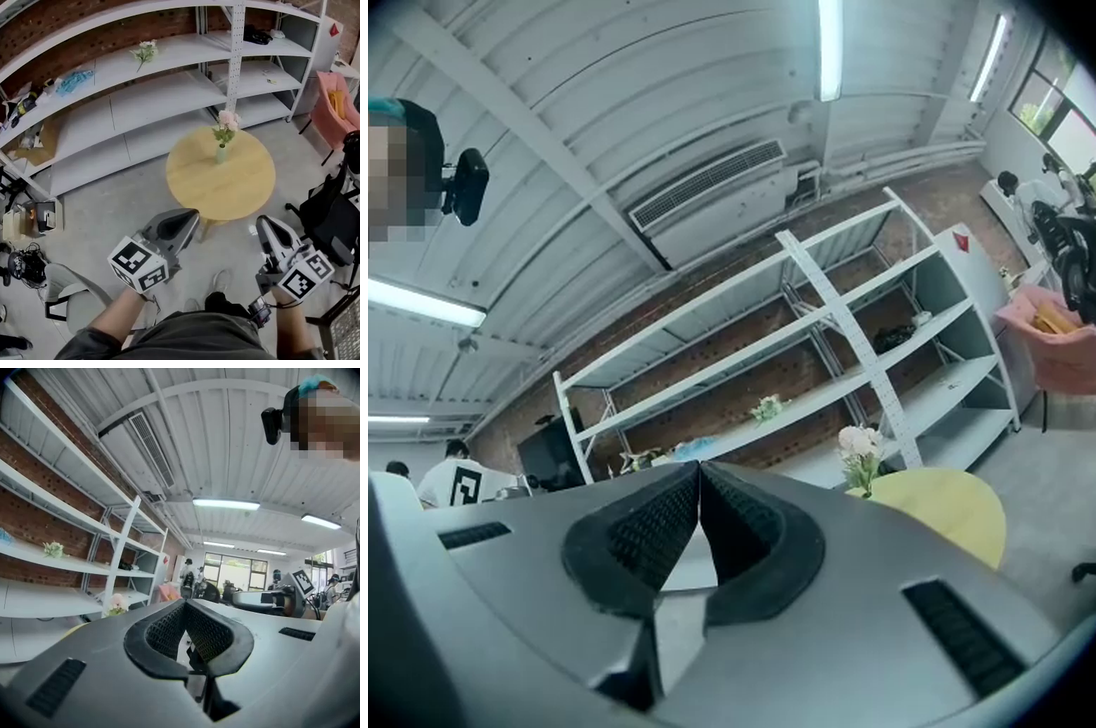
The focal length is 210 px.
Depth check: which is nearer the camera, the flowers at x=861, y=445 or pixel x=747, y=390?
the flowers at x=861, y=445

Depth check: which is nearer the camera, pixel x=752, y=234 or pixel x=666, y=245?
pixel x=666, y=245

Checking: how far is pixel x=768, y=458 from my camera right now, in feet?
roughly 5.6 feet

Work out how far pixel x=902, y=379 is from the camera's viewpoint. Measure in feet.
roughly 5.5 feet

Estimate how far from the lens pixel x=778, y=211 is. Measure in feet.
roughly 5.9 feet

Along the viewing direction, how far away is pixel x=567, y=469, in feet?
roughly 4.9 feet

